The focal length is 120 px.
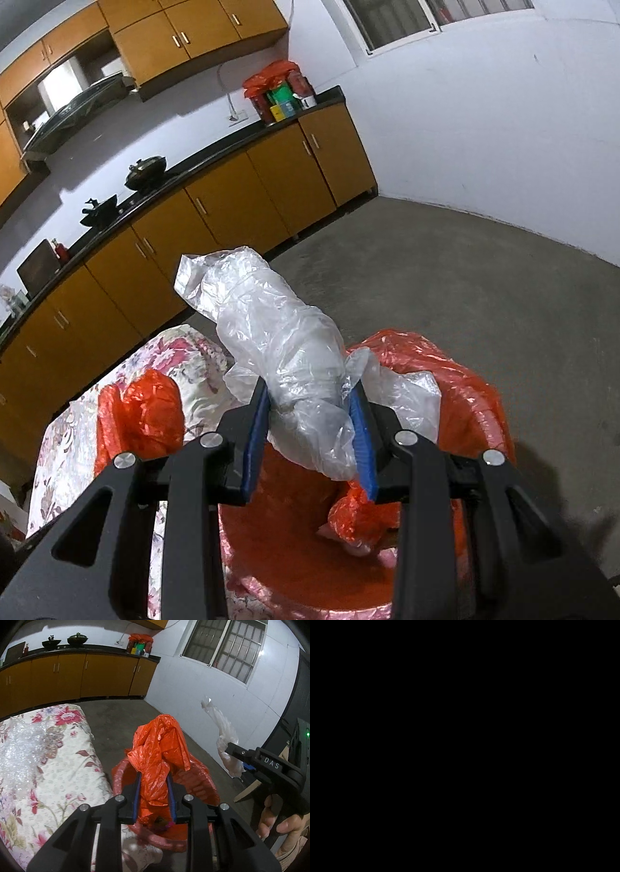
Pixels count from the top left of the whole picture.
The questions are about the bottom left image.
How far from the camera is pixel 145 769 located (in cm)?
11.0

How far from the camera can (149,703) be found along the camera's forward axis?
6.656ft

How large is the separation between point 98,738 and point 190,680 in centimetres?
132.3

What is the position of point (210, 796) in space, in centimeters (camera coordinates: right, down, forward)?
(16.2, 14.3, 29.6)

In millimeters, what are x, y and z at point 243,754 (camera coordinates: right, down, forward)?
(126, 11, 133)

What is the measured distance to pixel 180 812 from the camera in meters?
0.064

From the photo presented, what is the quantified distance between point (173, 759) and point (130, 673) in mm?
1852

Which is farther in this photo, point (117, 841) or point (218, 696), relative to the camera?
point (218, 696)

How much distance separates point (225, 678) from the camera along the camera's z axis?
3.340 feet

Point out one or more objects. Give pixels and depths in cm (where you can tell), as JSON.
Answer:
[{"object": "red bin", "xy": [196, 781], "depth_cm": 35.6}, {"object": "clear plastic bag", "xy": [225, 734]}, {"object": "floral cloth", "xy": [39, 765]}, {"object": "crumpled orange plastic bag", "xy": [160, 748], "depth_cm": 12.3}, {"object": "clear bubble sheet", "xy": [17, 748]}]

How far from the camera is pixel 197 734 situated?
1.481 m

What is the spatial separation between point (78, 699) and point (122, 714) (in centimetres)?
72.5

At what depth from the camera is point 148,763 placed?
0.364ft

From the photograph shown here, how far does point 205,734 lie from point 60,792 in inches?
59.36

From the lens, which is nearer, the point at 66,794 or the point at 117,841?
the point at 117,841

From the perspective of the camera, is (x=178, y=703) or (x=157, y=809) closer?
(x=157, y=809)

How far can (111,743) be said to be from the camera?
1024mm

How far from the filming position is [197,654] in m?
1.320
